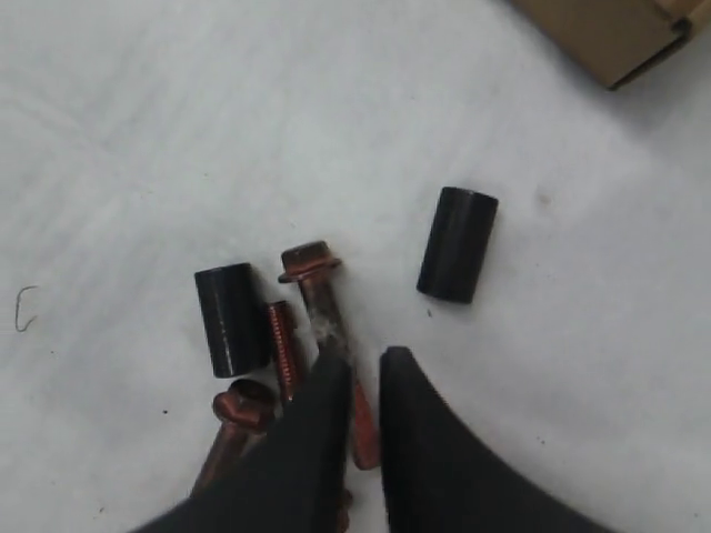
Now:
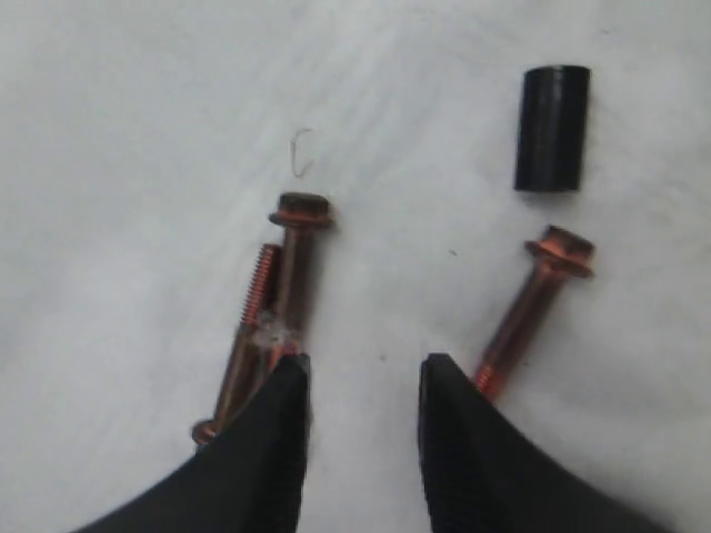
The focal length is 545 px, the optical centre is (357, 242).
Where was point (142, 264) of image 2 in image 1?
out of view
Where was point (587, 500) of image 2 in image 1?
on the gripper
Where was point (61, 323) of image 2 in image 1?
out of view
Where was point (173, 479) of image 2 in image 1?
on the gripper
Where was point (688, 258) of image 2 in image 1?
hidden
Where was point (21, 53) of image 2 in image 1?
out of view
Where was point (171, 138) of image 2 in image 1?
out of view
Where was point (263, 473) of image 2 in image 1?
on the gripper
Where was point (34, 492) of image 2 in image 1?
out of view
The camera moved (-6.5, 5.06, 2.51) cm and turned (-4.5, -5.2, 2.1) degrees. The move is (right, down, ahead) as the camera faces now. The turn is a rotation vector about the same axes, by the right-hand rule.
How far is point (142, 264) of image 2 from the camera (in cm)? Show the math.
Same point in image 1: out of view, so can't triangulate
Estimated depth ≈ 18.9 cm
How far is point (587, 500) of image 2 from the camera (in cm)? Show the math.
Same point in image 1: it moves with the camera, so can't triangulate
Estimated depth ≈ 7.0 cm
